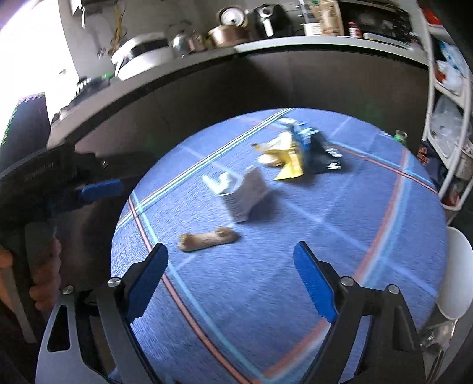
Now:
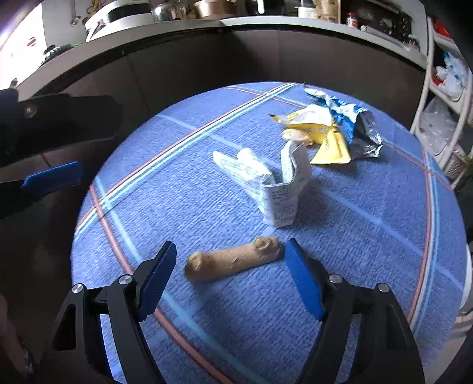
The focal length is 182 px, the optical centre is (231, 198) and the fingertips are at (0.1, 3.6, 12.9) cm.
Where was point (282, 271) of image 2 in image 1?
[233, 248]
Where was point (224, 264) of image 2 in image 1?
[199, 241]
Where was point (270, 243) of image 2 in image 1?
[224, 230]
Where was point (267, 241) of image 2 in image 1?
[224, 229]
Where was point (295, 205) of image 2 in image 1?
[244, 207]
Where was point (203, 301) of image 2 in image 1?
[185, 262]
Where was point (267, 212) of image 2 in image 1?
[227, 212]
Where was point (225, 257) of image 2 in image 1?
[200, 237]
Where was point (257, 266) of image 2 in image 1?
[218, 244]
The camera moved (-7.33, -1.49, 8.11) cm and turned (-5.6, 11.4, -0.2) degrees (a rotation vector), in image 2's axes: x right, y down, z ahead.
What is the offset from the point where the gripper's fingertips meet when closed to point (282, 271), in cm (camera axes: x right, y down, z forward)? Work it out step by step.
Match in image 1: (233, 248)
Lens distortion: small
With the camera's turn undone = (233, 248) rotated by (5.6, -11.4, 0.2) degrees = (197, 230)
Disparity in x = 197 - 282 = -85 px
Pixels from centre = 197 - 231 = -34 px
Depth = (focal length × move right - pixels from centre × move ahead) / disparity = (182 × (-7.33) - (-34) × 8.11) / (-85) = (-1334.06 - (-275.74)) / (-85) = -1058.32 / (-85) = 12.5 cm
Right of the camera ≈ 3.8 cm
Down from the camera ≈ 5.4 cm
From the fingertips = (right, down, depth) - fingertips = (3.8, 5.4, 12.5) - (0.1, 3.6, 12.9) = (3.7, 1.8, -0.4) cm
Between the fingers? maybe
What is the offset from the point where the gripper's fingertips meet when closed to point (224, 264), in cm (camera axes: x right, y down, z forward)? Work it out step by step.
Match in image 1: (199, 241)
Lens distortion: small
With the camera's turn undone = (199, 241) rotated by (5.6, -11.4, 0.2) degrees = (161, 224)
Disparity in x = 161 - 224 = -63 px
Pixels from centre = 161 - 231 = -70 px
Depth = (focal length × move right - pixels from centre × move ahead) / disparity = (182 × (-7.33) - (-70) × 8.11) / (-63) = (-1334.06 - (-567.7)) / (-63) = -766.36 / (-63) = 12.2 cm
Right of the camera ≈ -0.5 cm
Down from the camera ≈ 4.6 cm
From the fingertips = (right, down, depth) - fingertips = (-0.5, 4.6, 12.2) - (0.1, 3.6, 12.9) = (-0.6, 1.0, -0.7) cm
Between the fingers? yes
